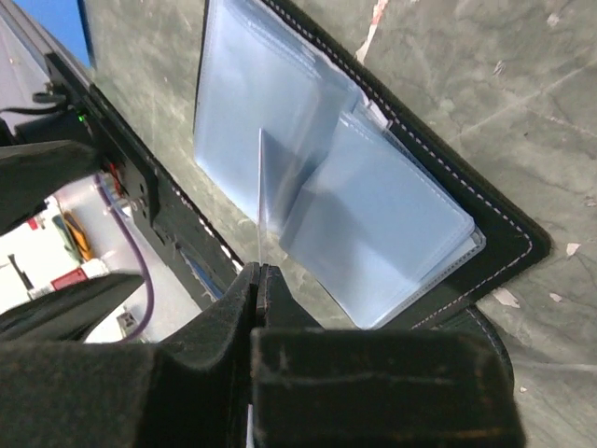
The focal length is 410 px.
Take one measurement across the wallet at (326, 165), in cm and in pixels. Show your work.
True size ≈ 14.5 cm
Opposite edges: (201, 51), (474, 300)
Size in the image = sqrt((474 - 201)^2 + (300 - 51)^2) = 369 px
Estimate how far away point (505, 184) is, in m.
0.115
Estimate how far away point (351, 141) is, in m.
0.136
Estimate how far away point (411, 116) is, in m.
0.128
